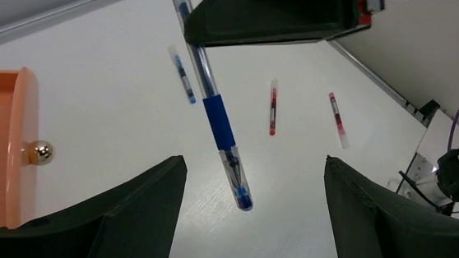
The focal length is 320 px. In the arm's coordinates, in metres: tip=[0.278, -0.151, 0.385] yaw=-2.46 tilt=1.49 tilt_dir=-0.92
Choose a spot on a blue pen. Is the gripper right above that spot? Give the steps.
Blue pen: pixel (218, 119)
Going straight down, the gripper lands at: (239, 184)
Error right in the picture: about -0.017 m
Error up in the picture: about 0.024 m
Picture right, in the arm's axes = (cos(yaw), sin(yaw)) = (cos(-2.46), sin(-2.46)) = (-0.777, -0.630)
Picture up, in the arm's axes = (-sin(yaw), cos(yaw)) = (0.630, -0.777)
Move = error right * picture right + error up * picture up = -0.017 * (-0.777, -0.630) + 0.024 * (0.630, -0.777) = (0.028, -0.008) m
New position = tip + move = (0.278, -0.151) + (0.028, -0.008) = (0.306, -0.159) m
Length of the move = sqrt(0.028^2 + (-0.008)^2) = 0.029 m
Lined up (within 0.02 m)? 0.029 >= 0.02, so no
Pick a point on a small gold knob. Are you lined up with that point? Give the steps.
Small gold knob: pixel (41, 149)
Going straight down, the gripper lands at: (239, 184)
Error right in the picture: about -0.148 m
Error up in the picture: about 0.074 m
Picture right, in the arm's axes = (cos(yaw), sin(yaw)) = (cos(-2.46), sin(-2.46)) = (-0.777, -0.630)
Picture up, in the arm's axes = (-sin(yaw), cos(yaw)) = (0.630, -0.777)
Move = error right * picture right + error up * picture up = -0.148 * (-0.777, -0.630) + 0.074 * (0.630, -0.777) = (0.162, 0.036) m
New position = tip + move = (0.278, -0.151) + (0.162, 0.036) = (0.440, -0.115) m
Length of the move = sqrt(0.162^2 + 0.036^2) = 0.166 m
Lined up (within 0.02 m)? 0.166 >= 0.02, so no
